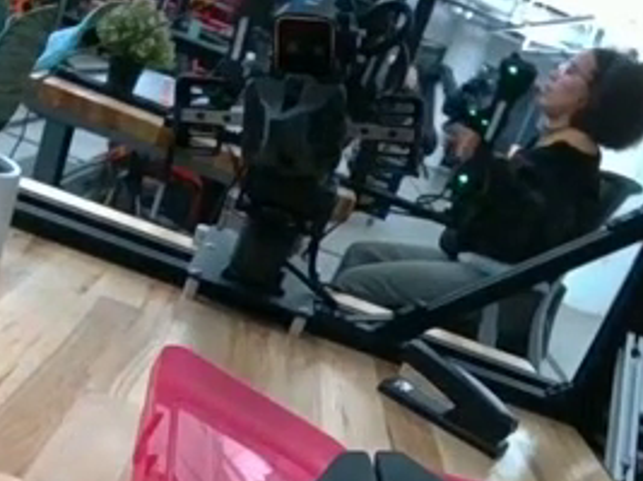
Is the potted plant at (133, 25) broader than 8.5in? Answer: No.
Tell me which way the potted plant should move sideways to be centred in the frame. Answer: right
